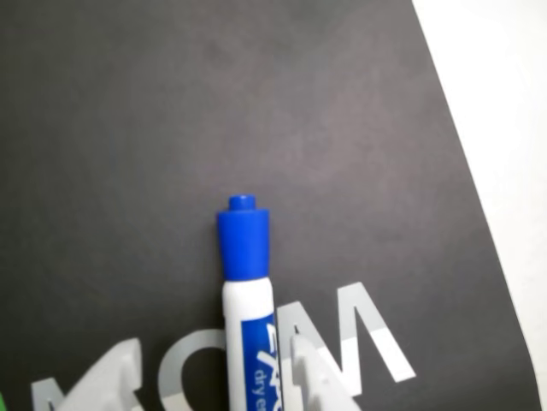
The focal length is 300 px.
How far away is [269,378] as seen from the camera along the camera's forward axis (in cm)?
9.4

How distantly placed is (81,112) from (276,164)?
0.074 metres

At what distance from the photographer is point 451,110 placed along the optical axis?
0.375ft

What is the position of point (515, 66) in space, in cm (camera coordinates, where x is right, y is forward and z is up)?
(9.6, 11.5, 5.6)

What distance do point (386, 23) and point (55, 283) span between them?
0.518ft

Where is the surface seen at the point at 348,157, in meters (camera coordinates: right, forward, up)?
(0.029, 0.113, 0.020)

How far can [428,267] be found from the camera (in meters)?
0.113

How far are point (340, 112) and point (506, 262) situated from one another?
8.6cm

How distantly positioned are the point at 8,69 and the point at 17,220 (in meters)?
0.057

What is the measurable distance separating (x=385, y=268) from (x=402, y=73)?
0.075 m

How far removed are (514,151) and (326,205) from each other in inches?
3.02

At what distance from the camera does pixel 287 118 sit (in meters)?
0.112

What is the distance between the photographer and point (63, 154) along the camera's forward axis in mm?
109

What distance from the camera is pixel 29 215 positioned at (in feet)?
0.357

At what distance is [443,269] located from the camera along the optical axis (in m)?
0.113

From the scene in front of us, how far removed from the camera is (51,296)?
109 mm

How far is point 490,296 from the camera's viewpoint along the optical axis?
114 millimetres

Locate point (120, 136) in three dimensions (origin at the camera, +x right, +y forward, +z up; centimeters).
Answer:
(-5.6, 11.0, 2.7)
